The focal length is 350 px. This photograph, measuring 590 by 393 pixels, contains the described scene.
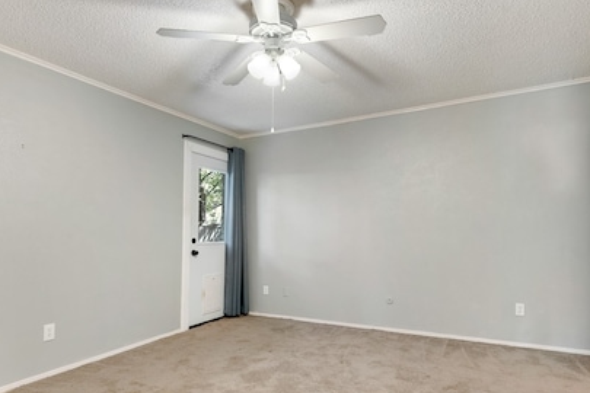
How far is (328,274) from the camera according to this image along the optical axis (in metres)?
4.21

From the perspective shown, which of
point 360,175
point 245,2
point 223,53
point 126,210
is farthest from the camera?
point 360,175

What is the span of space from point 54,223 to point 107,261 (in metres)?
0.55

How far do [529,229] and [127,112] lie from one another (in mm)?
3970

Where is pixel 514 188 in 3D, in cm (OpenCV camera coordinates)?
(210, -5, 342)

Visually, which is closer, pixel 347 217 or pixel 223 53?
pixel 223 53

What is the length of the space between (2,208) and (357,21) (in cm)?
264

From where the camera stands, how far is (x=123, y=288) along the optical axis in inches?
128

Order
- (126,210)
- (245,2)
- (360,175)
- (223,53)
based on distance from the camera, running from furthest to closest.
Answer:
(360,175), (126,210), (223,53), (245,2)

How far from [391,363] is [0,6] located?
3636 mm

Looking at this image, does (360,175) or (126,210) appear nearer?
(126,210)

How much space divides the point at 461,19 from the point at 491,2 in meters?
0.19

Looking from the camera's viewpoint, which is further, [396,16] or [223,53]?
[223,53]

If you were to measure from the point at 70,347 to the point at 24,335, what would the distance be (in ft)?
1.23

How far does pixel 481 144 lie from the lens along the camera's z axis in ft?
11.8

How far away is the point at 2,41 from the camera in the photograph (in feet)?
8.45

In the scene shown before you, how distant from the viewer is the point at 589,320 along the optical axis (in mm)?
3030

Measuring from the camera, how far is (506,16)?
7.59 feet

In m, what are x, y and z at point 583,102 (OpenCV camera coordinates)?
(2.55, -0.80, 3.25)

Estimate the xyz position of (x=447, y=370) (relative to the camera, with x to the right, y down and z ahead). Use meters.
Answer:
(1.22, 1.40, 2.69)

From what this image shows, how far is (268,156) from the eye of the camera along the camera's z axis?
4767mm

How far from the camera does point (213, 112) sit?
4078 millimetres

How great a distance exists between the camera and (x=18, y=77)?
8.89 feet
